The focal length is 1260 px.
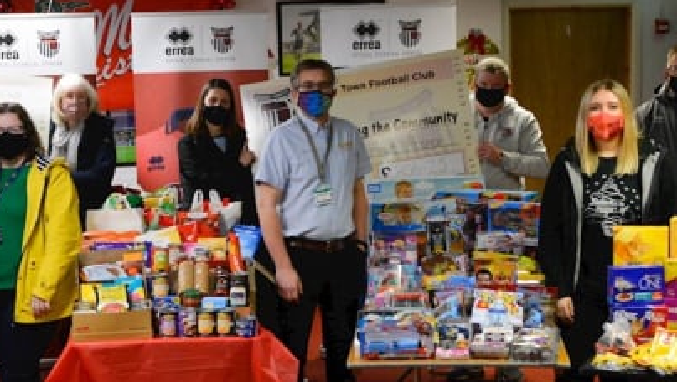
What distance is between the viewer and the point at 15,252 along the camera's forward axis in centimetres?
455

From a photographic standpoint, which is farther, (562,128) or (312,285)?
(562,128)

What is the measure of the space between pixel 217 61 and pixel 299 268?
226 cm

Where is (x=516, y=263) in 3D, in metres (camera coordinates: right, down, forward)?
(0.66, 0.27, 4.73)

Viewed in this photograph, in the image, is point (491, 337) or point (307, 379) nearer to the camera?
point (491, 337)

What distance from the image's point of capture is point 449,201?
493 centimetres

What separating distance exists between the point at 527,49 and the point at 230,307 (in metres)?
6.62

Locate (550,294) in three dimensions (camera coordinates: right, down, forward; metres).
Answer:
(0.76, 0.37, 4.55)

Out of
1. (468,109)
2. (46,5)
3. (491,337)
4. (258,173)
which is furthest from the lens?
(46,5)

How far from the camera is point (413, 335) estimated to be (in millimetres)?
4157

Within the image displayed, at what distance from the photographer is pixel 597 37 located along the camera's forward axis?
10758 millimetres

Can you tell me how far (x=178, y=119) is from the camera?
705cm

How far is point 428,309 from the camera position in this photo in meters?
4.42

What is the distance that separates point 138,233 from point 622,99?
187 cm

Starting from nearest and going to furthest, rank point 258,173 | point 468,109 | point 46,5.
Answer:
point 258,173 < point 468,109 < point 46,5

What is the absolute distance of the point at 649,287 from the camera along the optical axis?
4105 mm

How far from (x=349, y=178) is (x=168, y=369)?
108 centimetres

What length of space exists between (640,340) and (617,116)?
33.9 inches

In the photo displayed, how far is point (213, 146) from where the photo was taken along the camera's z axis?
235 inches

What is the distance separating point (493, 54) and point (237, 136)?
452 centimetres

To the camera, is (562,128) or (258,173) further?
(562,128)

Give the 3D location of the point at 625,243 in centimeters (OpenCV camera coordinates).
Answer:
(93, 17, 416)

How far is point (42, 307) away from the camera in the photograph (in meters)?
4.50
